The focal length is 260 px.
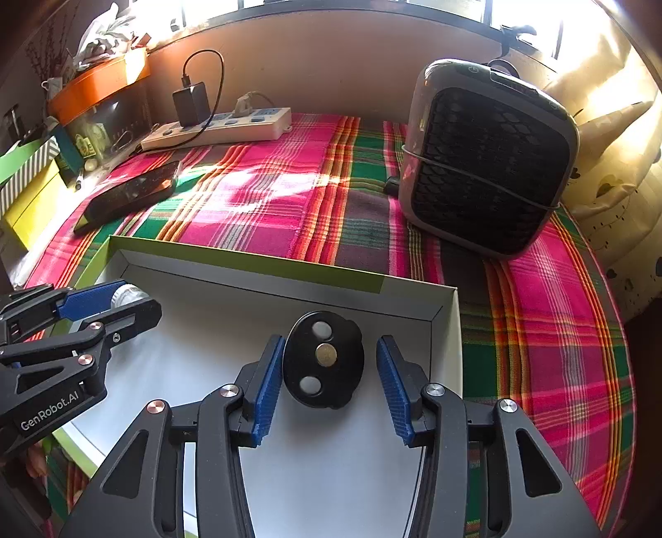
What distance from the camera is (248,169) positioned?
0.245 m

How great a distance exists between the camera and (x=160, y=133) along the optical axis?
1.014 feet

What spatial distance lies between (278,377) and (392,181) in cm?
19.6

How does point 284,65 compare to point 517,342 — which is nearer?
point 517,342

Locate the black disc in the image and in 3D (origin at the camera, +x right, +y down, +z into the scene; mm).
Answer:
(323, 359), at (-2, 36, 109)

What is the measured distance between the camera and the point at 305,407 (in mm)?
116

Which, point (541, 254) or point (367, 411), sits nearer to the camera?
point (367, 411)

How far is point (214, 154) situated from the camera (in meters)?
0.276

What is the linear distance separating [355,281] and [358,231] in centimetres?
7.2

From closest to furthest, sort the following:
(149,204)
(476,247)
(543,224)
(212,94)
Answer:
(543,224) < (476,247) < (149,204) < (212,94)

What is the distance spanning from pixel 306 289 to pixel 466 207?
11.7cm

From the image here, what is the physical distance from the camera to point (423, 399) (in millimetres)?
73

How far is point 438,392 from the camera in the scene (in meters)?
0.074

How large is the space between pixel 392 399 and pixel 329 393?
31 mm

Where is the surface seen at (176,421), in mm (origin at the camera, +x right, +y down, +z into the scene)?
(-48, 46, 61)

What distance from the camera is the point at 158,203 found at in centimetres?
21.9

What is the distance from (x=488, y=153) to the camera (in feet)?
0.381

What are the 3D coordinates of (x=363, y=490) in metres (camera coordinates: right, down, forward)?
(0.016, 0.101, 0.090)
